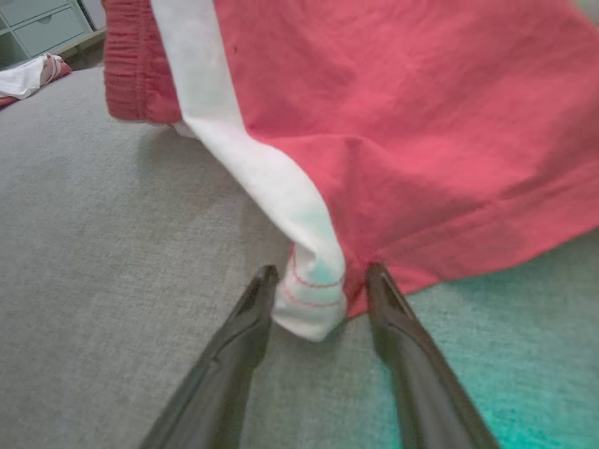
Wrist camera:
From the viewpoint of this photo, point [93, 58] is 215 cm away.
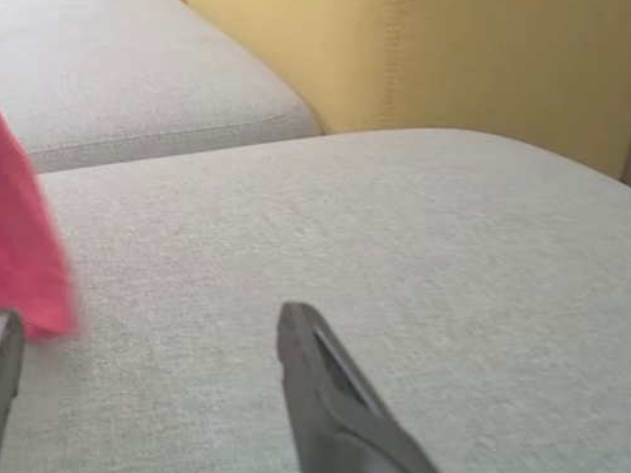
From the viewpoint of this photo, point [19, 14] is 108 cm away.
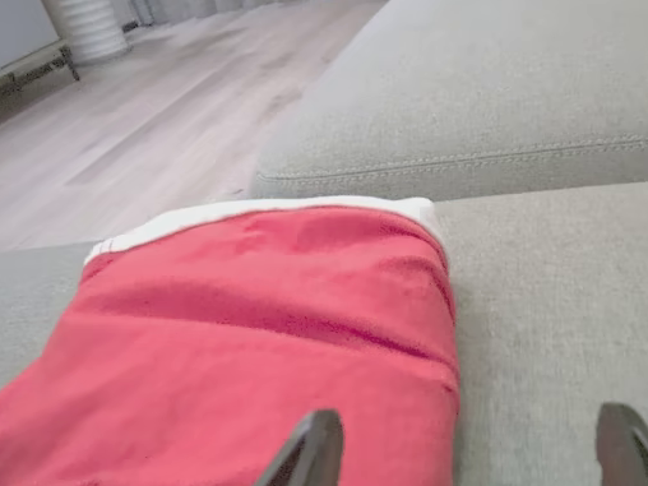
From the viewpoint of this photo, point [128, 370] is 18 cm away.
